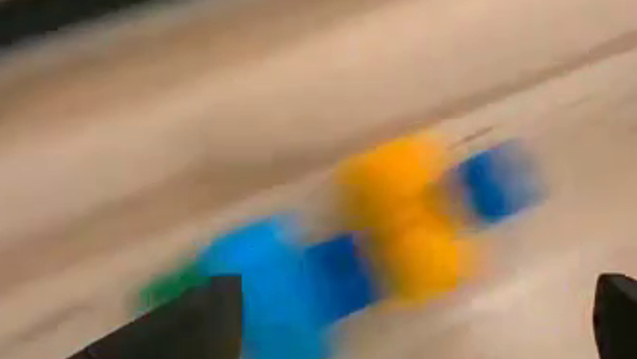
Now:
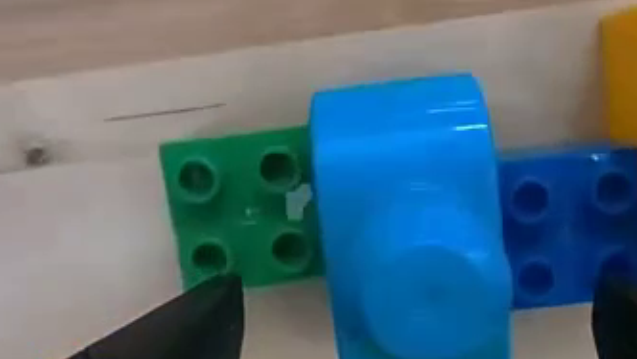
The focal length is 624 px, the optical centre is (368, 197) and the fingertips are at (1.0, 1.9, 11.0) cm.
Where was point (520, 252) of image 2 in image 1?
[321, 290]
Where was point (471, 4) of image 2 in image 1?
[260, 186]
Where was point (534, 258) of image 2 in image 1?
[327, 291]
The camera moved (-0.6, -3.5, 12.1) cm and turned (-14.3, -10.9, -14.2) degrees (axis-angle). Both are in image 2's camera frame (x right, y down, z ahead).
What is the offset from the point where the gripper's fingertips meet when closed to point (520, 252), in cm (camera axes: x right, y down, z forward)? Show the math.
Match in image 1: (321, 290)
Lens distortion: small
Without the rotation = (321, 290) rotated by (14.3, 10.9, 14.2) degrees = (437, 135)
Shift in y = 135 − 252 = -117 px
Pixels from centre = 135 − 197 = -62 px
Depth = (focal length × move down − pixels from centre × move ahead) ÷ shift = (624 × (-3.5) − (-62) × 12.1) ÷ (-117) = (-2184 − (-750.2)) ÷ (-117) = -1433.8 ÷ (-117) = 12.3 cm
Right of the camera = (x − centre x) × depth ÷ focal length = (520 − 368) × 12.3 ÷ 624 = 3.0 cm
Down from the camera = (y − centre y) × depth ÷ focal length = (252 − 197) × 12.3 ÷ 624 = 1.1 cm
Offset = (right, down, depth) − fingertips = (3.0, 1.1, 12.3) − (1.0, 1.9, 11.0) = (2.0, -0.8, 1.3) cm
Is that point where the fingertips would close? maybe
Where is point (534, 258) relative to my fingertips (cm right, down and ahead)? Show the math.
Match in image 1: (327, 291)
Lens distortion: small
Without the rotation = (327, 291) rotated by (14.3, 10.9, 14.2) degrees = (443, 137)
Shift in y = 137 − 258 = -121 px
Pixels from centre = 137 − 197 = -60 px
Depth = (focal length × move down − pixels from centre × move ahead) ÷ shift = (624 × (-3.5) − (-60) × 12.1) ÷ (-121) = (-2184 − (-726)) ÷ (-121) = -1458 ÷ (-121) = 12.0 cm
Right of the camera = (x − centre x) × depth ÷ focal length = (534 − 368) × 12.0 ÷ 624 = 3.2 cm
Down from the camera = (y − centre y) × depth ÷ focal length = (258 − 197) × 12.0 ÷ 624 = 1.2 cm
Offset = (right, down, depth) − fingertips = (3.2, 1.2, 12.0) − (1.0, 1.9, 11.0) = (2.2, -0.7, 1.0) cm
Is that point where the fingertips would close? maybe
